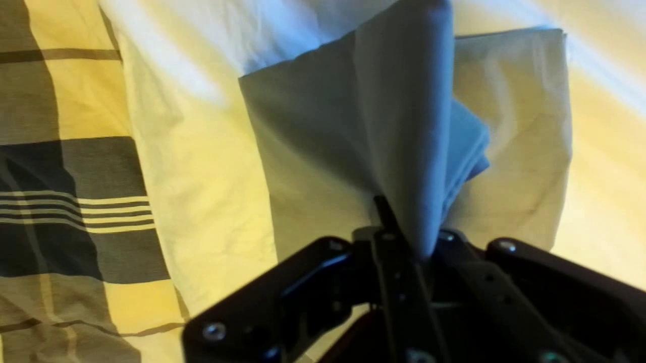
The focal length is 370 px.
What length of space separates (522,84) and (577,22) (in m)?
0.050

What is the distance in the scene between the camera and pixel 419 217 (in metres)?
0.131

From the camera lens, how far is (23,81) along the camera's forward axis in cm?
34.3

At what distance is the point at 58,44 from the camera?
0.332m

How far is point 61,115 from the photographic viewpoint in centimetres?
35.1

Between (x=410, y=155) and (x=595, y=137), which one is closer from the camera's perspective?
(x=410, y=155)

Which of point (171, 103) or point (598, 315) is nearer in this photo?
point (598, 315)

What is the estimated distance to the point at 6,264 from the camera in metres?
0.408

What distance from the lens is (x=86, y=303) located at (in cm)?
42.2

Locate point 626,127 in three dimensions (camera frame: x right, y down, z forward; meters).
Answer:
(0.207, -0.038, 0.255)

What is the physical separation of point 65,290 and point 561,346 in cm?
49.4

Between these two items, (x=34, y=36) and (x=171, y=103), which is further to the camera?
(x=34, y=36)

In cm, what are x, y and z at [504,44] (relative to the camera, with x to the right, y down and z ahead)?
(11.6, -9.1, 24.2)

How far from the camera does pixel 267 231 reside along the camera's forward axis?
33.0 cm

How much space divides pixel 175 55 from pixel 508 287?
0.253m

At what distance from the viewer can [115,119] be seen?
0.355 m

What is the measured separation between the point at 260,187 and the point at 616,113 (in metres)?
0.264
